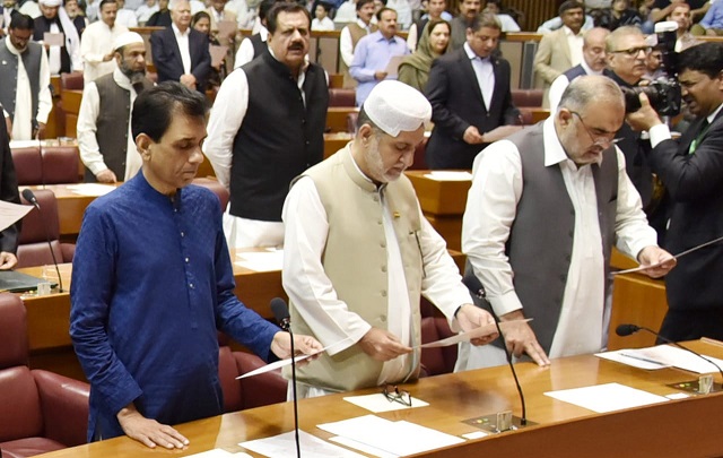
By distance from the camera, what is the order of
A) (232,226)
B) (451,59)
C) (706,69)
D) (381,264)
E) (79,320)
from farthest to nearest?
(451,59), (232,226), (706,69), (381,264), (79,320)

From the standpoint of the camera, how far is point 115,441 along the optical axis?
7.82ft

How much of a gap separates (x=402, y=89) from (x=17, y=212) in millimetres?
1138

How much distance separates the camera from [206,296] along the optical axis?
2516 mm

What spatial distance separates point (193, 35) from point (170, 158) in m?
6.90

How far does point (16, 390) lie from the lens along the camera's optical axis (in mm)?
3273

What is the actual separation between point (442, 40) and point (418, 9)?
8.93m

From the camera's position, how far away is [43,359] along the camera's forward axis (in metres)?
3.90

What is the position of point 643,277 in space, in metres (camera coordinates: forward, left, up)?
(5.03, -1.22, -0.21)

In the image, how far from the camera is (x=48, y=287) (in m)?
3.85

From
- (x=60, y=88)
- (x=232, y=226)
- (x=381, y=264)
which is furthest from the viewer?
(x=60, y=88)

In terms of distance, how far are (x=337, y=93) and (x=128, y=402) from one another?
8.48 metres

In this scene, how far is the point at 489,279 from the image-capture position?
323cm

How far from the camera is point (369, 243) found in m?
2.84

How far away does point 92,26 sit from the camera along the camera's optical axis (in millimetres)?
10047

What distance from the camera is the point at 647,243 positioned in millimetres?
3408

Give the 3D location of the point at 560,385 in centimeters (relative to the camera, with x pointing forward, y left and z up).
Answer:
(304, -52, -41)

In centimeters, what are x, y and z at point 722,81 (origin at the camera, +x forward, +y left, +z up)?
(382, -119, 49)

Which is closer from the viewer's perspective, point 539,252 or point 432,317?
point 539,252

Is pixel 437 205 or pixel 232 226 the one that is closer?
pixel 232 226

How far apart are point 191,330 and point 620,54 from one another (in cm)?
300

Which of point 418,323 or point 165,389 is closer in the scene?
point 165,389

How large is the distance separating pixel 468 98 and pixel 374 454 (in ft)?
12.6
